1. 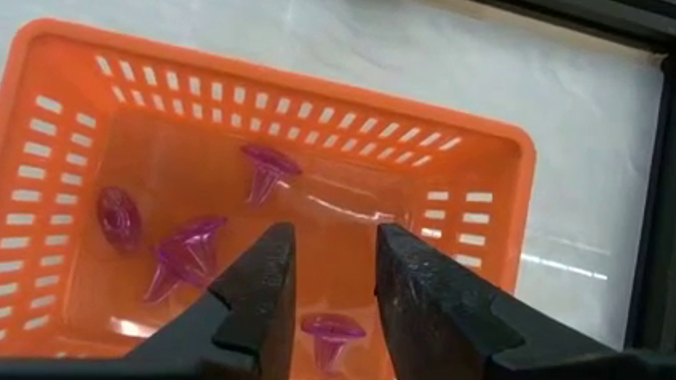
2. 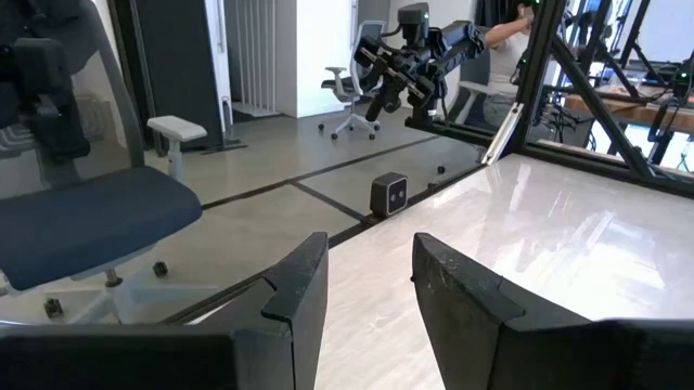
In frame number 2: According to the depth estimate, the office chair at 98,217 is 107.4 centimetres from the camera.
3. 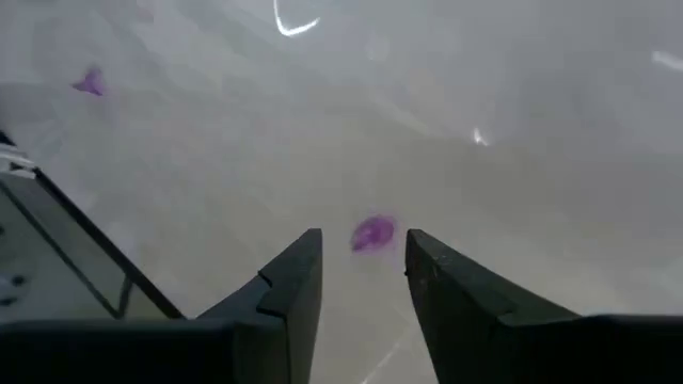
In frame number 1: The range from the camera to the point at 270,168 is 19.8 centimetres.
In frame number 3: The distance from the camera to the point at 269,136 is 18.7 centimetres.
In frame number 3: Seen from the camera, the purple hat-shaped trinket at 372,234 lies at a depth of 16.9 centimetres.
